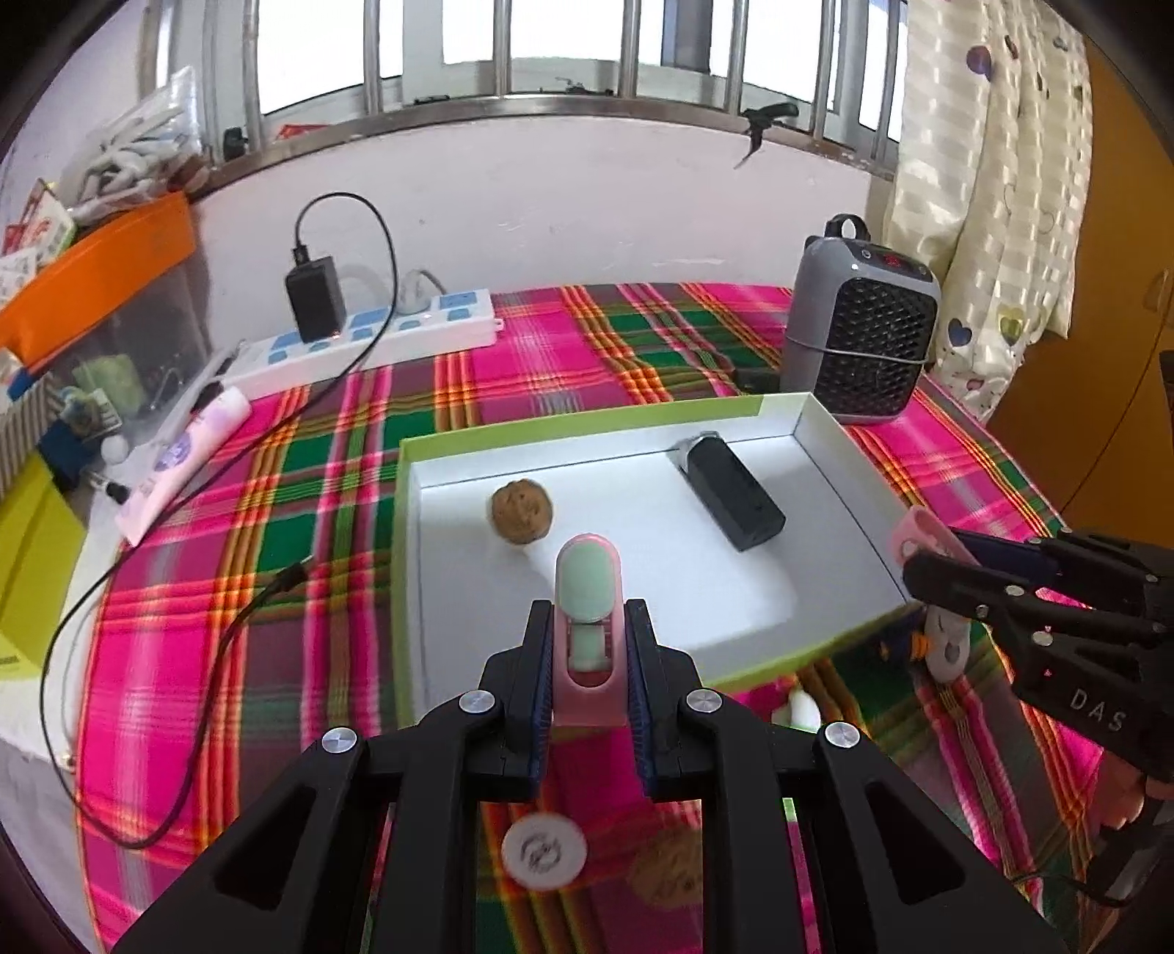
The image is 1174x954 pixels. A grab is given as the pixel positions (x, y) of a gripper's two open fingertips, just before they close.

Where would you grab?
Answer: [[256, 586], [281, 617]]

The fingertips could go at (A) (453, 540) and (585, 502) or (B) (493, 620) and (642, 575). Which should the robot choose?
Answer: A

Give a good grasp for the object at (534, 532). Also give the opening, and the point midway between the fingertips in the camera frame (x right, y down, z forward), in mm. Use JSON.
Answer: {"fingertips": [[470, 532], [573, 519]], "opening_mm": 50, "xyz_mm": [-31, 13, 214]}

